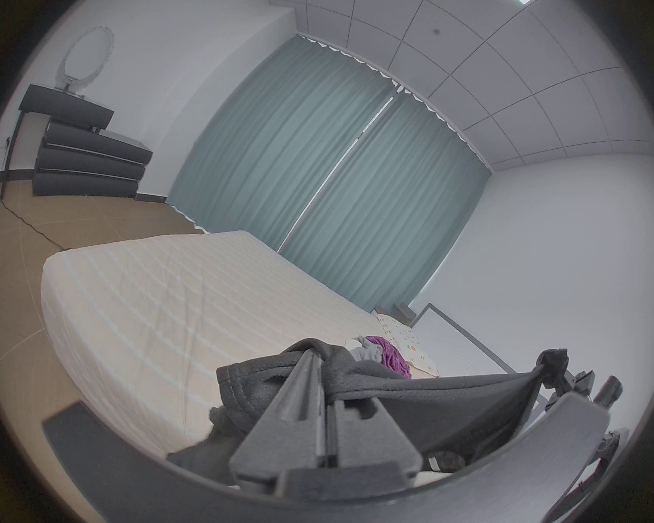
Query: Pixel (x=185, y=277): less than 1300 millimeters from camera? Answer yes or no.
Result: Yes
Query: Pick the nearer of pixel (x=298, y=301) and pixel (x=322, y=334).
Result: That's pixel (x=322, y=334).
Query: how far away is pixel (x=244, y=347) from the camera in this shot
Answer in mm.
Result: Close to 475 millimeters.
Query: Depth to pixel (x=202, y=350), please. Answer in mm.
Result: Close to 368 millimeters.
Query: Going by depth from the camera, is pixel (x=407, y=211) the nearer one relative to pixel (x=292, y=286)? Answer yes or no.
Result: No
